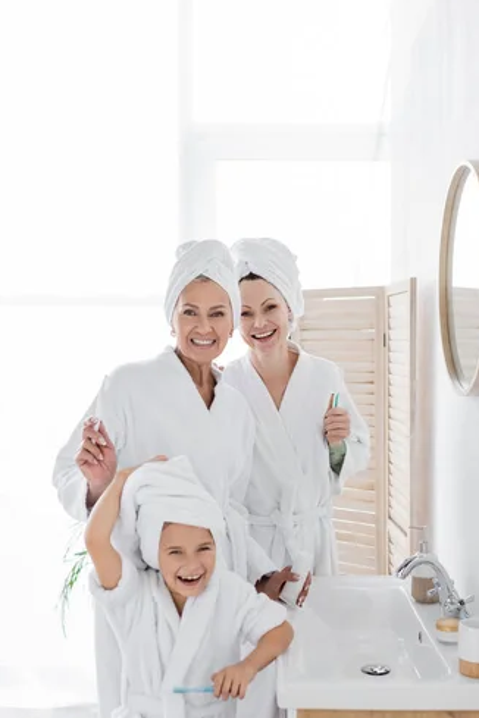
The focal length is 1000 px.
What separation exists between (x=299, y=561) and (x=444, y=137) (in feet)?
3.69

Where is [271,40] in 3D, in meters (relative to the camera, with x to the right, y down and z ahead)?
(0.12, -1.21, 3.79)

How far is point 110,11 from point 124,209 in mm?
756

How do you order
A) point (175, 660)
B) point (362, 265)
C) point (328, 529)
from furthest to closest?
point (362, 265), point (328, 529), point (175, 660)

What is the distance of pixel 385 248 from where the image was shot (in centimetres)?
368

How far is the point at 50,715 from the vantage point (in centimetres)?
369

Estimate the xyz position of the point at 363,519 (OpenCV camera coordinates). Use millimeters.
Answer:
(425, 548, 3424)

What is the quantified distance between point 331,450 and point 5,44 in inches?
86.9

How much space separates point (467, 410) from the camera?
2244 millimetres

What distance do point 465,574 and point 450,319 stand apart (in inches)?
23.4

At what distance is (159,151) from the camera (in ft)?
12.6

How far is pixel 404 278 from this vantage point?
3.25m

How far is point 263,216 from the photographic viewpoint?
3840 mm

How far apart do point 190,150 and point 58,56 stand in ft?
2.01

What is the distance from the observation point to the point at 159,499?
197cm

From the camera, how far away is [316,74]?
150 inches

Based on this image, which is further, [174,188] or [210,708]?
[174,188]

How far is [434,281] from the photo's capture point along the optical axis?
8.94ft

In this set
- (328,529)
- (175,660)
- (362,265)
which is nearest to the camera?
(175,660)

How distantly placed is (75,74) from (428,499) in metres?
2.14

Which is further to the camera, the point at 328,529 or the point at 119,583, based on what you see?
the point at 328,529

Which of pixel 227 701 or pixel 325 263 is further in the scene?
pixel 325 263

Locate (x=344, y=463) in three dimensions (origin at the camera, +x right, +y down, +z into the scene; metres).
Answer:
(0.27, 0.27, 2.59)
